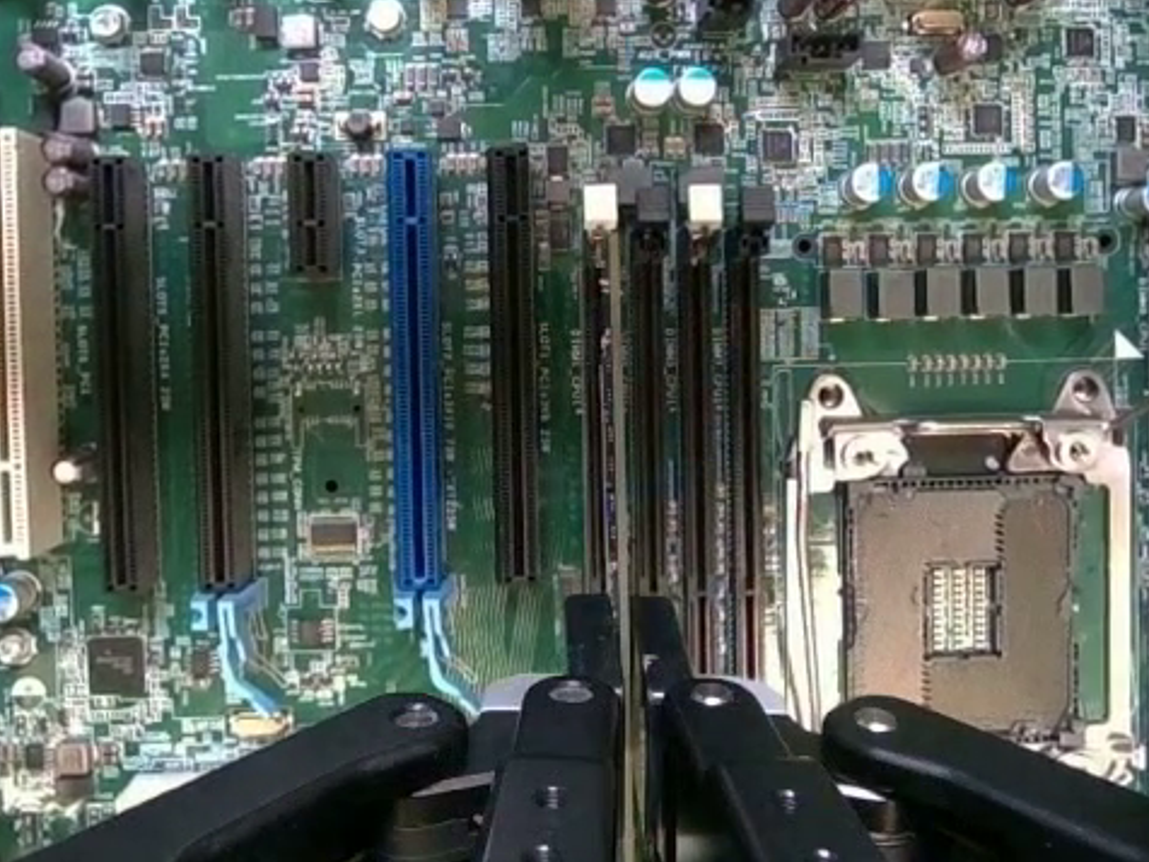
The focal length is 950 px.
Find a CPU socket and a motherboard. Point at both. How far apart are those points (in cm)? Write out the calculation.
CPU socket: pixel (971, 600), depth ≈ 20.5 cm
Motherboard: pixel (334, 493), depth ≈ 20.4 cm
Gap across the image ≈ 14.0 cm
Depth gap = 20.5 - 20.4 = 0.1 cm
Distance = √(gap across the image² + depth gap²) = √(14.0² + 0.1²) = 14.0 cm
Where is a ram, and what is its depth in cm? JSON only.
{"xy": [621, 493], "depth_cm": 19.3}
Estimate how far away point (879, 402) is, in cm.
20.5
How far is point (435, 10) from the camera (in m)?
0.20
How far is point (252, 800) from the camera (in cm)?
8.6
